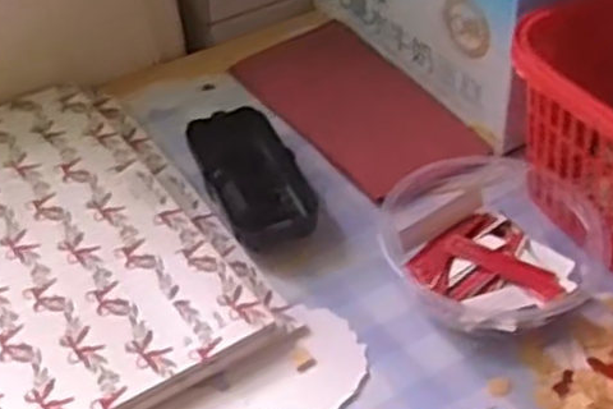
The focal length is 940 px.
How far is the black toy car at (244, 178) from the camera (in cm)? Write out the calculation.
Edges: (215, 112), (288, 240)
Actual size ~ 8.8 cm
Size in the image = sqrt((288 - 215)**2 + (240 - 112)**2) = 147 px
Distance from the camera = focal length * actual size / size in the image = 940 * 8.8 / 147 = 56.3 cm
